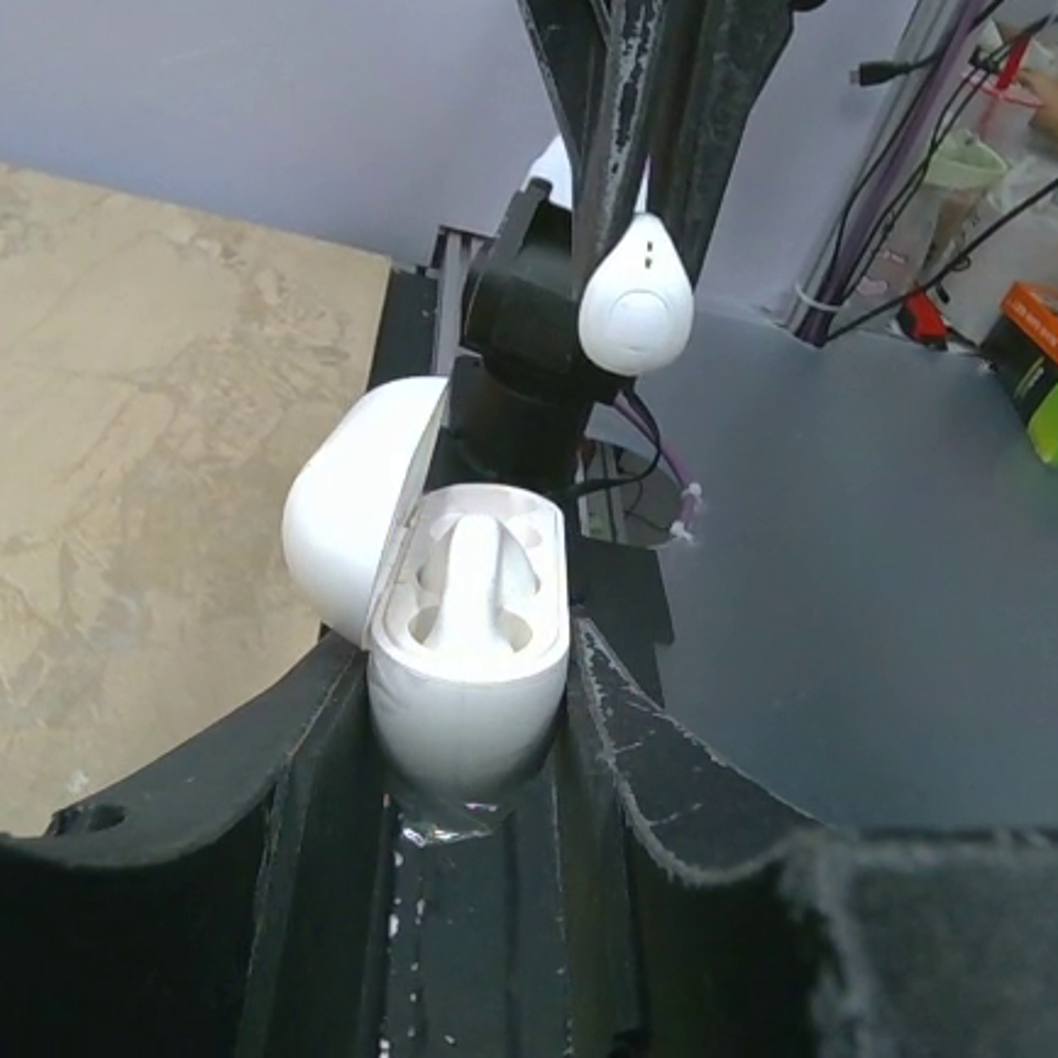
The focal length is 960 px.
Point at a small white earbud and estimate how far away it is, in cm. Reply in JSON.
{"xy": [636, 311], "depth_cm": 13.3}
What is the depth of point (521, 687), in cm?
10.8
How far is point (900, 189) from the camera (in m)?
0.698
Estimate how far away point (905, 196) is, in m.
0.708
